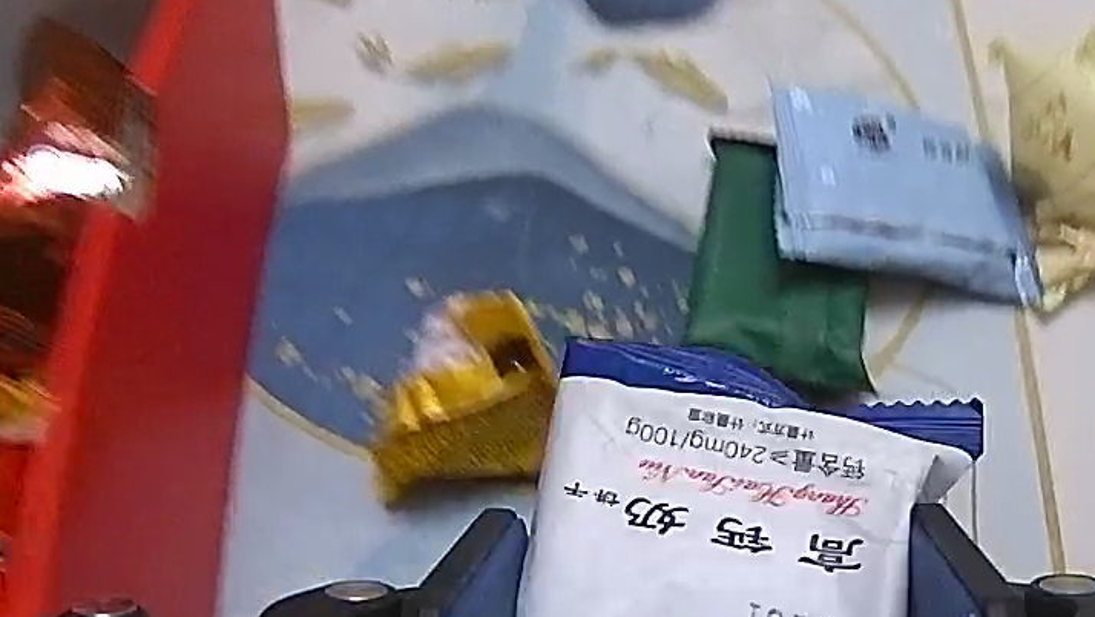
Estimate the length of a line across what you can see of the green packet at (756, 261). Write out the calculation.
True size ≈ 4.7 cm
Edge pixels: (696, 252), (866, 280)
Apparent size = √((866 − 696)² + (280 − 252)²) = 172 px
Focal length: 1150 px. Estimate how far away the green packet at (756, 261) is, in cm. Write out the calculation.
Distance = focal length × true size / apparent size = 1150 × 4.7 / 172 = 31.4 cm
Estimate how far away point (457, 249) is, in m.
0.313
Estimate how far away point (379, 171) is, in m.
0.325
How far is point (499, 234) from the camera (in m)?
0.319
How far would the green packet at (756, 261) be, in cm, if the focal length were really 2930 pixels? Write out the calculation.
Distance = focal length × true size / apparent size = 2930 × 4.7 / 172 = 80.1 cm
